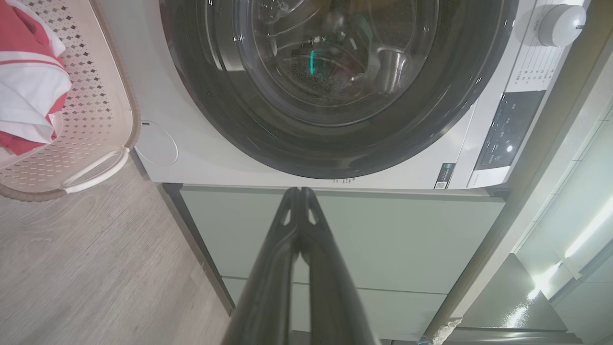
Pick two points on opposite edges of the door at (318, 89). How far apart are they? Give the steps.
True size ≈ 48.1 cm
Endpoints: (186, 89), (483, 89)
Apparent size = 483 - 186 = 297 px
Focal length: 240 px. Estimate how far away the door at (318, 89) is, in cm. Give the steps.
Depth = focal length · true size / apparent size = 240 · 48.1 / 297 = 38.9 cm
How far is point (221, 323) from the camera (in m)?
1.088
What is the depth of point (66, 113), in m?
0.406
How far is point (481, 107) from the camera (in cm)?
40.9
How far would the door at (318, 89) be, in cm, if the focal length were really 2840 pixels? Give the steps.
Depth = focal length · true size / apparent size = 2840 · 48.1 / 297 = 459.9 cm
